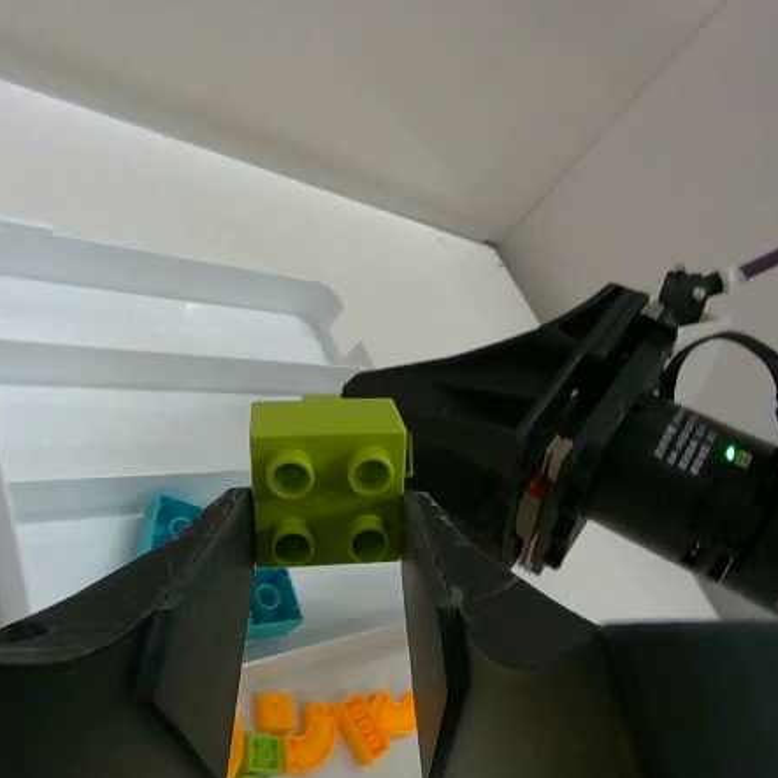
Determine whether the lime two-by-two lego is narrower than 0.067 m.

Yes.

What's the z-distance of the lime two-by-two lego from the camera in m?

0.141

